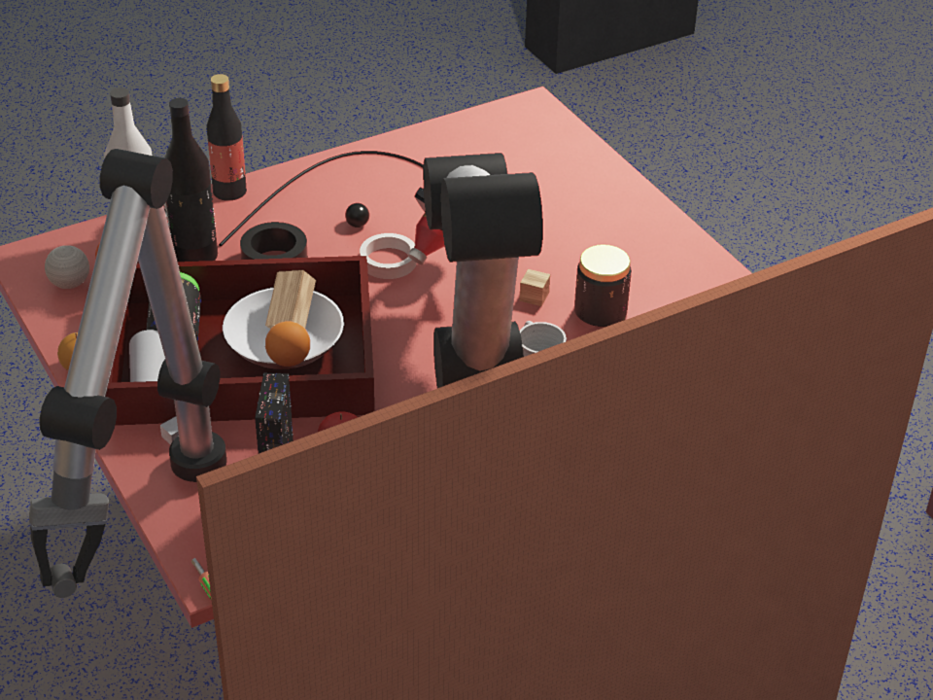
What's the distance from my viewpoint to the ball at column 66, row 266? Tell me briefly.
Answer: About 2.71 m.
Looking at this photo, what's the depth of the cube at column 535, row 287? Tell me briefly.
Answer: I'd estimate 2.72 m.
please estimate depth for the spot at pixel column 149, row 389
Tell me briefly.
Answer: Somewhere near 2.47 m.
Range to the spot at pixel column 124, row 353? Tell me briefly.
Answer: About 2.63 m.
What's the spatial distance between the ball at column 66, row 266 and the cube at column 535, row 287? Tell me briefly.
Answer: approx 0.76 m
Please compute the straight-line distance between the spot at pixel column 616, row 296 and the spot at pixel column 536, row 300. Tell me briefly.
Answer: I'd say 0.15 m.
From the camera, how far is the spot at pixel column 871, row 120? Tell me briefly.
Answer: Roughly 4.79 m.
Which is closer: the spot at pixel column 711, row 227, the spot at pixel column 224, row 154? Tell me briefly.
Answer: The spot at pixel column 224, row 154 is closer.
